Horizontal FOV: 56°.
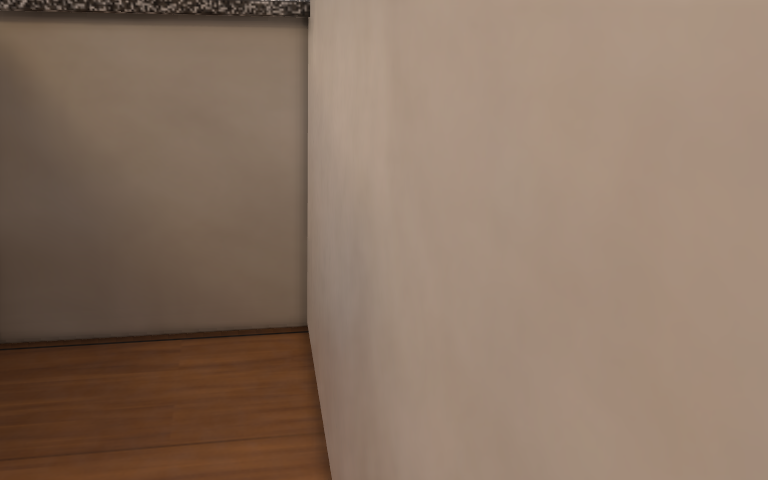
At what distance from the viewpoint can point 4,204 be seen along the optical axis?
1.720 metres

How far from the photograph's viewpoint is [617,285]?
0.298 m

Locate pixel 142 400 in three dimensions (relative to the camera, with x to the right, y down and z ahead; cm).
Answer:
(-57.9, 38.5, 171.5)

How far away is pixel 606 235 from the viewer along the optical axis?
1.003ft

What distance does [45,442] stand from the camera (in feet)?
5.159

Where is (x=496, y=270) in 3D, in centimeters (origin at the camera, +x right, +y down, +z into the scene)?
(7.0, 1.9, 44.5)

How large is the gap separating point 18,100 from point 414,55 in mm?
1313

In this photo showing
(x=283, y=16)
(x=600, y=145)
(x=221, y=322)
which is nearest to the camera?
(x=600, y=145)

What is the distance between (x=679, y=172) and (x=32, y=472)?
1.581 metres

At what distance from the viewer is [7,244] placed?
176.5 cm

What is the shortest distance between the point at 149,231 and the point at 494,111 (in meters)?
1.532

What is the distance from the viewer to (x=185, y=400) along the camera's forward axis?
1723 mm

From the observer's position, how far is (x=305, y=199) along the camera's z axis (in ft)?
6.088

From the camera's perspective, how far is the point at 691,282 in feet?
0.813

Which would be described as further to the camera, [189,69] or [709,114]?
[189,69]

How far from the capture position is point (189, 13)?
1.561 meters

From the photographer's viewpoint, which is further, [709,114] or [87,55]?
[87,55]

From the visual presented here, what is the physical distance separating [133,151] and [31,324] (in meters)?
0.561

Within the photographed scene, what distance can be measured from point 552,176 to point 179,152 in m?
1.512

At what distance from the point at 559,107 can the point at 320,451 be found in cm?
137.2

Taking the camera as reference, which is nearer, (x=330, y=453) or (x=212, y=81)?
(x=330, y=453)

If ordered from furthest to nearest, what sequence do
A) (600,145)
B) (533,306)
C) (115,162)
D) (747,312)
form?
(115,162) → (533,306) → (600,145) → (747,312)

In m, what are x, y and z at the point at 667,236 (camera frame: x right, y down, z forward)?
(0.104, -0.001, 0.261)
